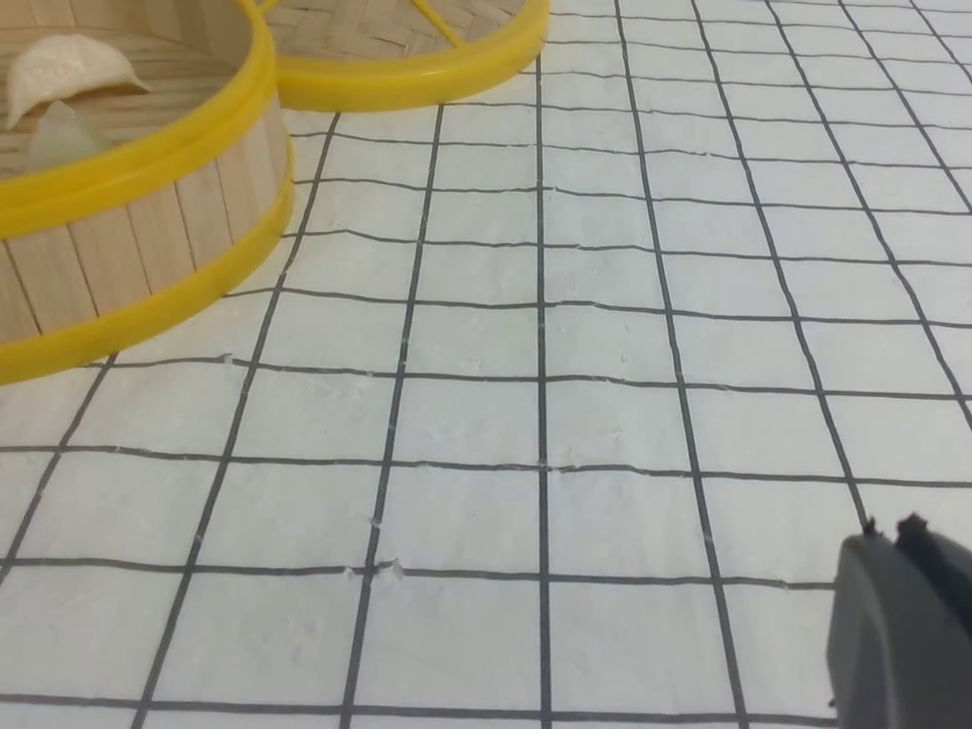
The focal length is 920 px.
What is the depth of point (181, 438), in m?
0.28
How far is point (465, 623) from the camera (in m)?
0.24
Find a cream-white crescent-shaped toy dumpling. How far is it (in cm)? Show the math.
Position in the image: (67, 67)
Opposite edges: (7, 88), (123, 56)
Size in pixels = sqrt((123 - 7)**2 + (88 - 56)**2) = 120 px
Actual size ~ 4.6 cm
Depth = focal length * actual size / size in pixels = 920 * 4.6 / 120 = 35.3 cm
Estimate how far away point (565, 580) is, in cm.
25.3
